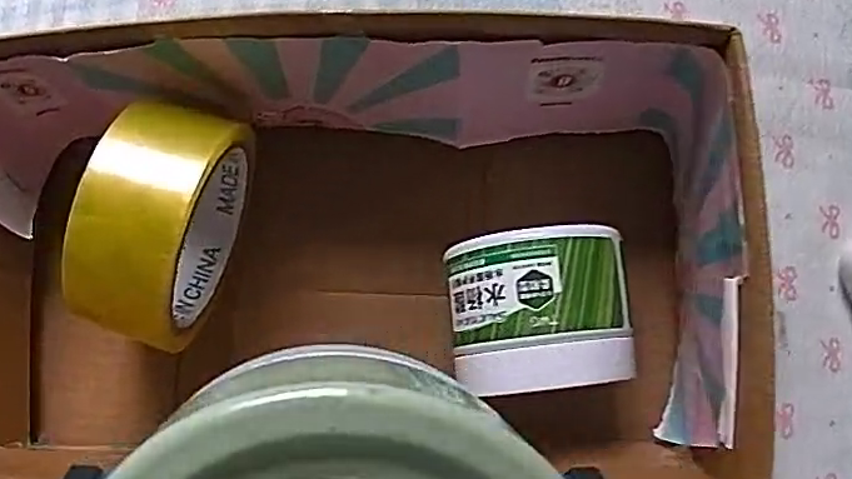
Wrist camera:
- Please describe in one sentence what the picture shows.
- The picture shows an open cardboard box containing a roll of packing tape and a small white container with a patterned label, with a pale green rounded object in the foreground.
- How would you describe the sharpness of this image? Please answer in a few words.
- Slightly soft, but generally clear.
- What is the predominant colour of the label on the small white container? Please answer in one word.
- Green
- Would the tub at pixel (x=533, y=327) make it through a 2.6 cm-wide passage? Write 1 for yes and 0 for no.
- 0
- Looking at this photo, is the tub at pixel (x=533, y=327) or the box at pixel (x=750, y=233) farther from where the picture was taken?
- The tub
